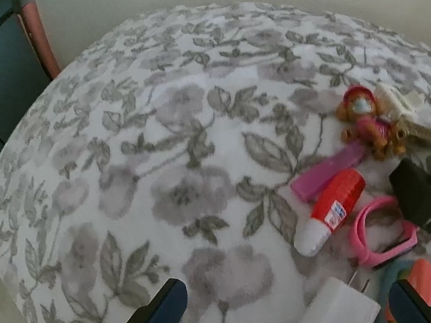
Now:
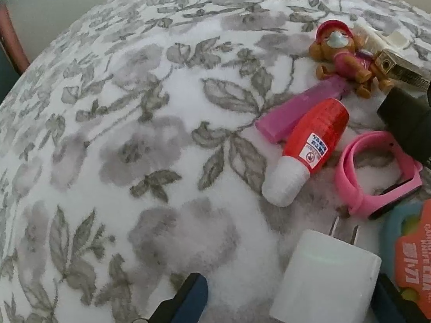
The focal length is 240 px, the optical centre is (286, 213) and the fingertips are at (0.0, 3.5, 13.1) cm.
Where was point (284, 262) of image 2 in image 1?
[308, 298]
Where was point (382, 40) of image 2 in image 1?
[400, 103]
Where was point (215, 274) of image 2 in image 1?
[255, 304]
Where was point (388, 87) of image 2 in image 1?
[401, 155]
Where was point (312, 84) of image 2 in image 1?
[337, 148]
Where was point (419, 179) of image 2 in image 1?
[415, 239]
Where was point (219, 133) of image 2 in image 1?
[260, 189]
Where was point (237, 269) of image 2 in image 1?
[271, 300]
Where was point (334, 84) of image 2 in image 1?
[355, 149]
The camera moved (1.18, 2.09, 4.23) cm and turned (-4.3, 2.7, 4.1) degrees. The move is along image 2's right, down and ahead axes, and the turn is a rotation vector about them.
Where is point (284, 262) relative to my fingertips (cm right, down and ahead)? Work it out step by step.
Same point in image 1: (308, 298)
Lens distortion: small
Without the rotation = (308, 298) rotated by (4.3, -2.7, -4.1) degrees = (301, 277)
Shift in x = 301 - 284 = 17 px
Pixels from centre = 301 - 286 = 15 px
Depth = (focal length * move right - pixels from centre * move ahead) / shift = (240 * 1.18 - 15 * 4.23) / 17 = (283.2 - 63.45) / 17 = 219.75 / 17 = 12.9 cm
Right of the camera = (x - centre x) * depth / focal length = (284 - 286) * 12.9 / 240 = -0.1 cm
Down from the camera = (y - centre y) * depth / focal length = (262 - 213) * 12.9 / 240 = 2.6 cm
From the fingertips = (right, down, depth) - fingertips = (-0.1, 2.6, 12.9) - (0.0, 3.5, 13.1) = (-0.1, -0.9, -0.2) cm
If I closed now, would that point be between the fingertips? yes
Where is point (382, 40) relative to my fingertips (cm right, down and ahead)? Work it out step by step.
Same point in image 1: (400, 103)
Lens distortion: too large to triangulate
Estimated depth ~ 16.3 cm
Right of the camera ~ 8.7 cm
Down from the camera ~ -15.7 cm
From the fingertips = (right, down, depth) - fingertips = (8.7, -15.7, 16.3) - (0.0, 3.5, 13.1) = (8.7, -19.2, 3.2) cm
If I closed now, would that point be between the fingertips? no
